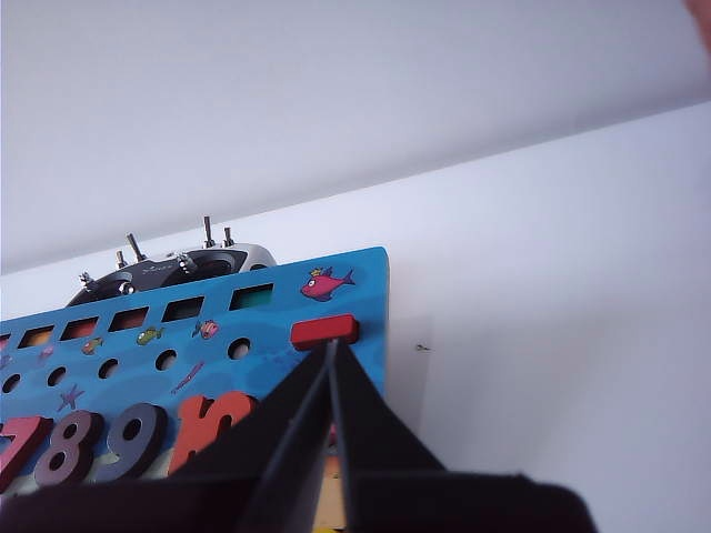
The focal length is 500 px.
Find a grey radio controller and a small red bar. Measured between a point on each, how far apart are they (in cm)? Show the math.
Grey radio controller: pixel (168, 272), depth: about 36.3 cm
Small red bar: pixel (324, 331), depth: about 24.4 cm
Difference in the image plane: about 12.4 cm
Depth difference = 36.3 - 24.4 = 11.9 cm
Straight-line distance = sqrt(difference in the image plane^2 + depth difference^2) = sqrt(12.4^2 + 11.9^2) = 17.2 cm
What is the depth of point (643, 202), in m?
0.38
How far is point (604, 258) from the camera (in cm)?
33.1
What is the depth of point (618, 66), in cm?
49.5
